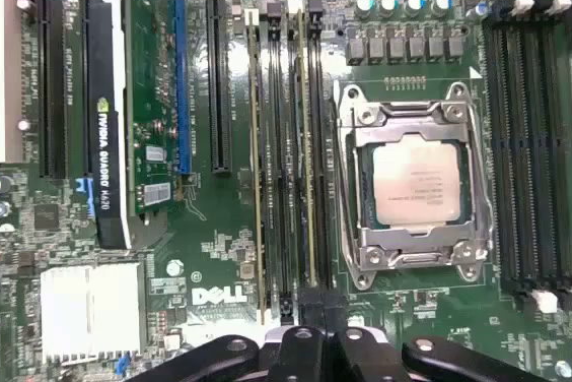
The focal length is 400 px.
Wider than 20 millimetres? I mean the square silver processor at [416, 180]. yes
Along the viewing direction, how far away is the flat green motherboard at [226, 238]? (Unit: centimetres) The depth is 19.9 centimetres.
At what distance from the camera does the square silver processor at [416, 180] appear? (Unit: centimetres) The depth is 19.8 centimetres.
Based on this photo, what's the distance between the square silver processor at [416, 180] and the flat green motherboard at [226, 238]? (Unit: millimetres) I'd say 98 millimetres.
